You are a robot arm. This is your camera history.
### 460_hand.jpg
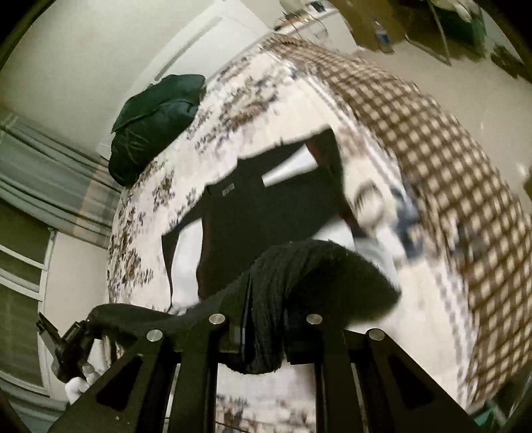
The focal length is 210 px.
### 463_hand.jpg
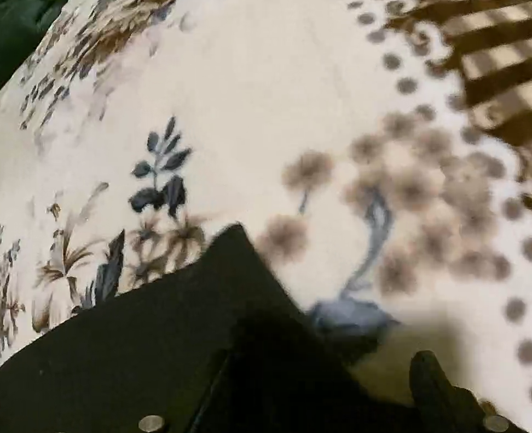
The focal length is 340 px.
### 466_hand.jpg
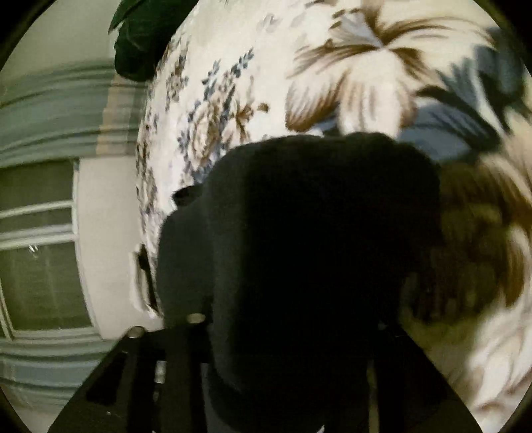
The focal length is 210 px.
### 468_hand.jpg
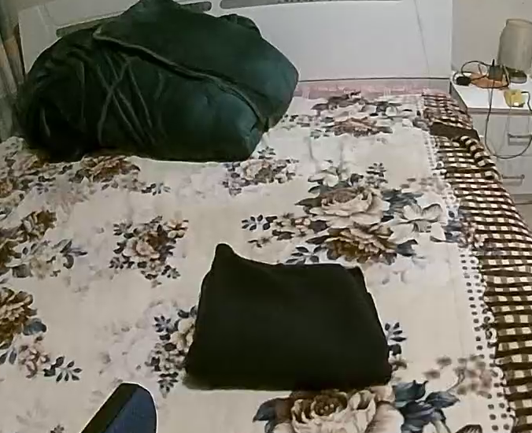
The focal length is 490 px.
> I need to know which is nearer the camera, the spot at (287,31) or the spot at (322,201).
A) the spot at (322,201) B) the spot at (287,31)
A)
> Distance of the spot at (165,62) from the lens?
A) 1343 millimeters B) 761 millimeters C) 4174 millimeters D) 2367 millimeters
A)
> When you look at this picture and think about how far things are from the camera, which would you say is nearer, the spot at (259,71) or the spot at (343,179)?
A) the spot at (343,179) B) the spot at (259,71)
A)
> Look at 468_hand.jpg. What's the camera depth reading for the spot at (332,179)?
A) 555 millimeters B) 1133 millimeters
B)
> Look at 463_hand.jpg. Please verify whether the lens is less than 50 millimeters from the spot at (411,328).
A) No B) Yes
A)
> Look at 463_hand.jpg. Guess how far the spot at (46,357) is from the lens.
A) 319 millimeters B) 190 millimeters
B)
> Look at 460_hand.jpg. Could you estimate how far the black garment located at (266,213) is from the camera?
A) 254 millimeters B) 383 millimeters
B)
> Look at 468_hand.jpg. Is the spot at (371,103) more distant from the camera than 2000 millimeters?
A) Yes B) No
B)
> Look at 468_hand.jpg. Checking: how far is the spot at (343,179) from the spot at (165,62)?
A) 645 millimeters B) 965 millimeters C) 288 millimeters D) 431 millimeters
A)
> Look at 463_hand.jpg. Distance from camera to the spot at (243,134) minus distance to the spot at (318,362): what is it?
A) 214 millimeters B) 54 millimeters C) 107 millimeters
B)
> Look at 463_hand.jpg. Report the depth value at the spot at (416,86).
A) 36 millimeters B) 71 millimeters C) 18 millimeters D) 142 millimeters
D)
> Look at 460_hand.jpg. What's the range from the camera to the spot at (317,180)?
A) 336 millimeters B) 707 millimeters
A)
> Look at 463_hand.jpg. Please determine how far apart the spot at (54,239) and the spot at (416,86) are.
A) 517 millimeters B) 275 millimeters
B)
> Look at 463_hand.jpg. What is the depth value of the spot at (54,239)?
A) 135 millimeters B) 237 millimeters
B)
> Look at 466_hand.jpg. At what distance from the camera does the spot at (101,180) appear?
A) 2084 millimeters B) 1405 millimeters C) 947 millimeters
C)
